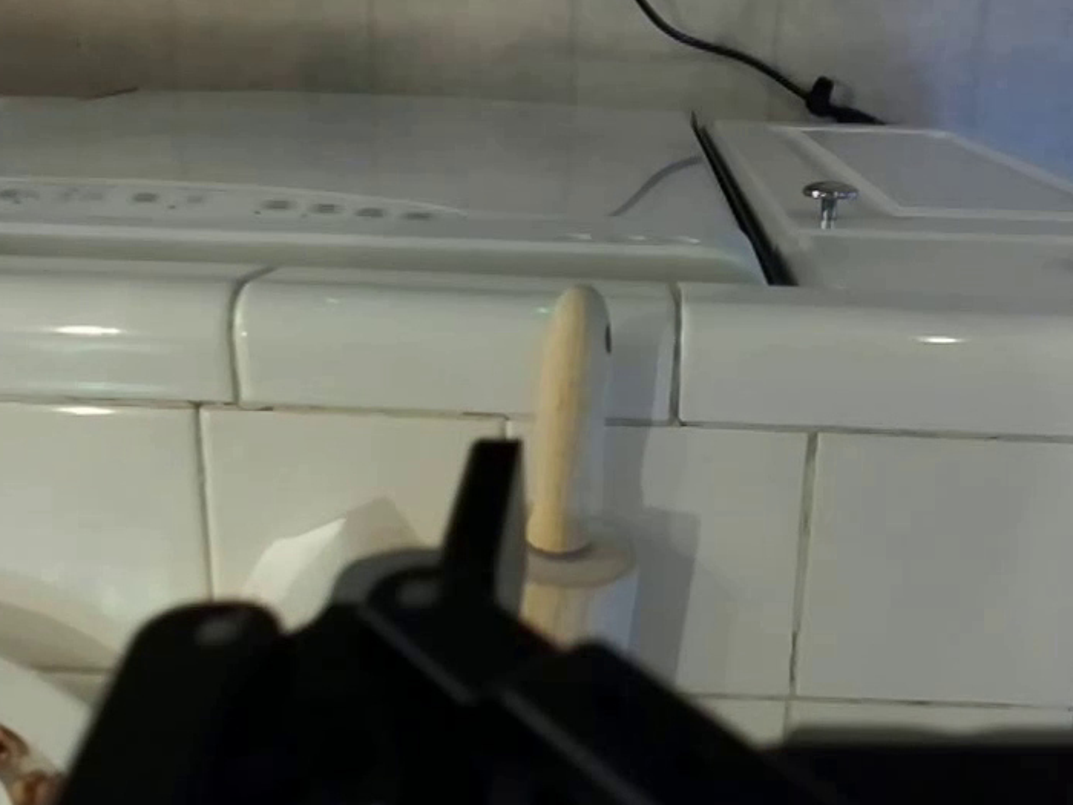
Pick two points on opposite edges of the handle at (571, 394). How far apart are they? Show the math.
True size ≈ 9.1 cm
Edge pixels: (561, 552), (578, 286)
Size in pixels = √((578 - 561)² + (552 - 286)²) = 267 px
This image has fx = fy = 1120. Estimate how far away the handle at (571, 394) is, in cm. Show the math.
Depth = focal length · true size / size in pixels = 1120 · 9.1 / 267 = 38.2 cm
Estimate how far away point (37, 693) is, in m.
0.421
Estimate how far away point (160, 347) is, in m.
0.401
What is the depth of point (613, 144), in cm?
91.7
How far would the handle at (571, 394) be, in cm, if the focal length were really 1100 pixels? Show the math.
Depth = focal length · true size / size in pixels = 1100 · 9.1 / 267 = 37.5 cm
